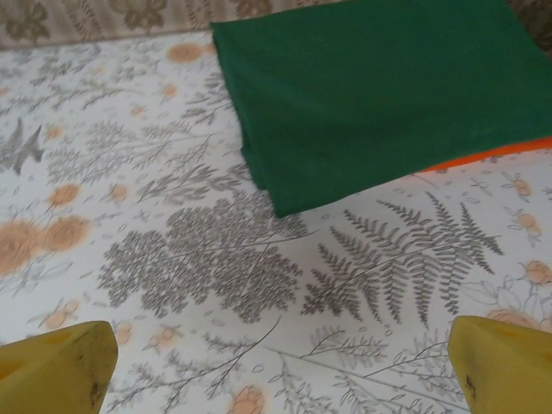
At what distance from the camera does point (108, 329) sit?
0.300ft

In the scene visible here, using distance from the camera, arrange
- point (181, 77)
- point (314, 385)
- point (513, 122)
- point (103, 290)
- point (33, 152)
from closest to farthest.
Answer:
point (314, 385) → point (103, 290) → point (513, 122) → point (33, 152) → point (181, 77)

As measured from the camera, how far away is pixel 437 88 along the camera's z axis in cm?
29.1

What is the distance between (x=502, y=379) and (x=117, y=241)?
25.0 cm

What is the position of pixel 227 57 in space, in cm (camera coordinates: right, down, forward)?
(-4.7, -13.6, 30.4)

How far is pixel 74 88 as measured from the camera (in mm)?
353

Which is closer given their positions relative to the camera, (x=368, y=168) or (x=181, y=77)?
(x=368, y=168)

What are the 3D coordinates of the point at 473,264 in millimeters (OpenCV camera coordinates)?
(143, 42, 244)

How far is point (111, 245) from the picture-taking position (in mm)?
253

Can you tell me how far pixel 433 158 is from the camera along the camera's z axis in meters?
0.266

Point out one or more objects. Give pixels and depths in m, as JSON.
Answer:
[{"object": "green t-shirt", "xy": [380, 86], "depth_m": 0.291}, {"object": "orange t-shirt", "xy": [517, 150], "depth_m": 0.300}]

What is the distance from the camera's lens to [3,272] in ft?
0.792

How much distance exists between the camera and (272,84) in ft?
0.956

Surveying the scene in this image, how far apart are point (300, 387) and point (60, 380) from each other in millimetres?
160

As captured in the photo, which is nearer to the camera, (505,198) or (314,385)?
(314,385)

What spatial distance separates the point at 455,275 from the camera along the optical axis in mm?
240

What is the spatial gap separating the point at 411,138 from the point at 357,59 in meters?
0.097
